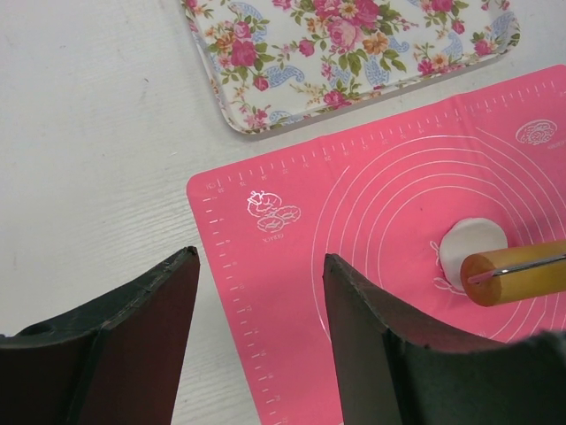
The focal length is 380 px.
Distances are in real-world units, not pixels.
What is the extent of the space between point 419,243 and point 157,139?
0.248 m

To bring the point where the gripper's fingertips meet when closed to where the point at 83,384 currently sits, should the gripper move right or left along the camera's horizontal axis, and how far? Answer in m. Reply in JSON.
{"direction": "left", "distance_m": 0.024}

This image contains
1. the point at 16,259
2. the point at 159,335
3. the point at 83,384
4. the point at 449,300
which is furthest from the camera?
the point at 449,300

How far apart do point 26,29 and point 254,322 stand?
314 millimetres

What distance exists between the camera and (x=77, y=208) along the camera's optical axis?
30.7 centimetres

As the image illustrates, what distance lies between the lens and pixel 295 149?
34.1 centimetres

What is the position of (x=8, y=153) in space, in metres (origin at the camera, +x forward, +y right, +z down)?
(0.304, -0.224, -0.048)

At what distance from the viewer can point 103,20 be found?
0.327m

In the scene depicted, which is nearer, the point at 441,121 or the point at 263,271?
the point at 263,271

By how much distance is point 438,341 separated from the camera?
0.221 ft

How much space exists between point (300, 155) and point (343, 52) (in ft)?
0.345

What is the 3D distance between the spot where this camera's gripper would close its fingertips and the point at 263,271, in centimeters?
17.9

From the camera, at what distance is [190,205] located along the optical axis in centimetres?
32.1

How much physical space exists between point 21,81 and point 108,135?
85 mm

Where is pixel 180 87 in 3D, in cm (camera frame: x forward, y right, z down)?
(33.1, -8.9, -10.9)

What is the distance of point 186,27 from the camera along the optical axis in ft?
1.109

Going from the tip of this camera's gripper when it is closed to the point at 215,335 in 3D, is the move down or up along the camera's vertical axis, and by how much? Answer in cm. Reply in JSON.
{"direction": "down", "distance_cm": 8.2}

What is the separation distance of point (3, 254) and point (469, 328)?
400mm

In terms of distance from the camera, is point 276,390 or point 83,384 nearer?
point 83,384

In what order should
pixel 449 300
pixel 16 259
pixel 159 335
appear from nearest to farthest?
pixel 159 335, pixel 16 259, pixel 449 300

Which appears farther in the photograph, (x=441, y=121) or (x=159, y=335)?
(x=441, y=121)

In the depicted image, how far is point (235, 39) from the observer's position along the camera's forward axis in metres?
0.340

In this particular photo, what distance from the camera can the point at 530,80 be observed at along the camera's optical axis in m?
0.384

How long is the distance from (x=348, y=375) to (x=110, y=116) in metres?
0.300

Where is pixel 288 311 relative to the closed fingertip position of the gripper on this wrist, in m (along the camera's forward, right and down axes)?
(0.175, 0.014, 0.065)

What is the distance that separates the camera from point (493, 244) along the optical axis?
35.5 cm

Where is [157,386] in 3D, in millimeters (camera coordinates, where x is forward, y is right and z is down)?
(101, -34, 47)
